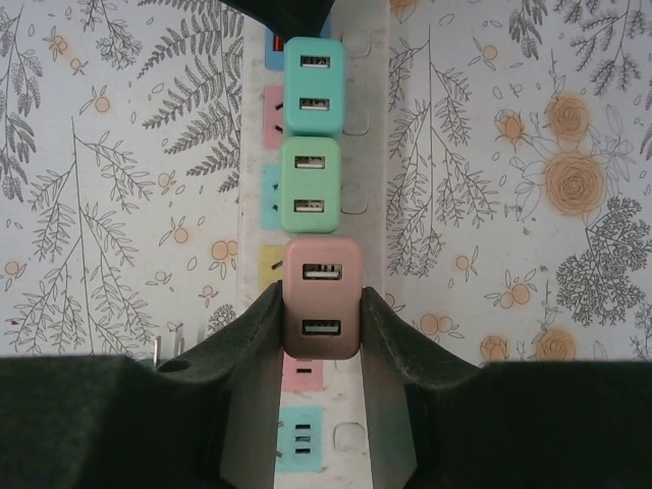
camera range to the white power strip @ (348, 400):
21.0 centimeters
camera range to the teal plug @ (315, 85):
16.5 centimeters
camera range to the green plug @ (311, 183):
16.4 centimeters
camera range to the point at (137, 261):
23.3 centimeters
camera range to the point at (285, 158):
16.4 centimeters
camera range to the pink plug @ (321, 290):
12.8 centimeters
